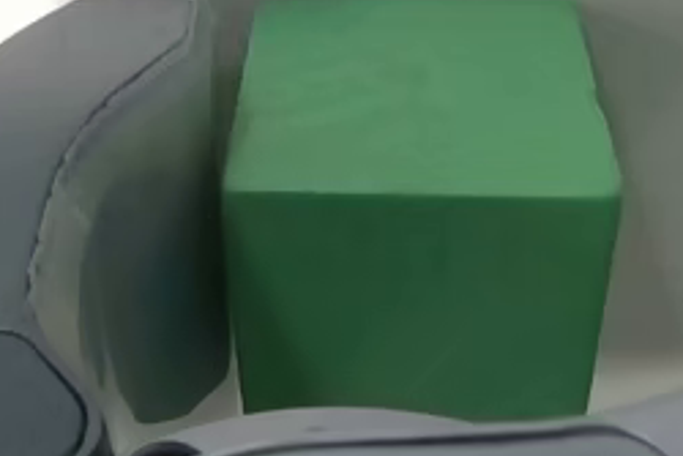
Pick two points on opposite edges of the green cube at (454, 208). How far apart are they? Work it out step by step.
Real size: about 3.7 cm
Edge pixels: (225, 208), (618, 208)
Apparent size = 618 - 225 = 393 px
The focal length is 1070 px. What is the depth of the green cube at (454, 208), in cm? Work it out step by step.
Distance = focal length * real size / apparent size = 1070 * 3.7 / 393 = 10.1 cm
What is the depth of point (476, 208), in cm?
10.1
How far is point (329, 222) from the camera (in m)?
0.105
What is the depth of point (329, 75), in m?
0.120
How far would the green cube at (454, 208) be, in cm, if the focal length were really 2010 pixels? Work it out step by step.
Distance = focal length * real size / apparent size = 2010 * 3.7 / 393 = 18.9 cm
